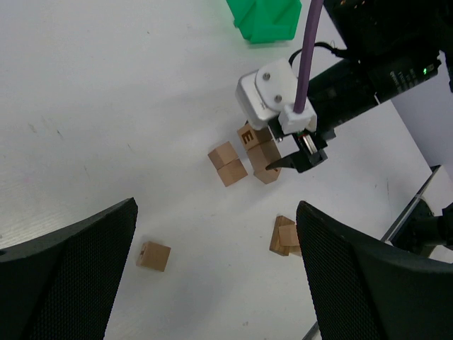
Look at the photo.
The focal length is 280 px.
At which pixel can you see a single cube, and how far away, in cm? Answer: [153, 256], 33.4 centimeters
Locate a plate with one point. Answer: This image doesn't seem to have a plate in it.
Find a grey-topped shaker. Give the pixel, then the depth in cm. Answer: No grey-topped shaker in view, so I can't say.
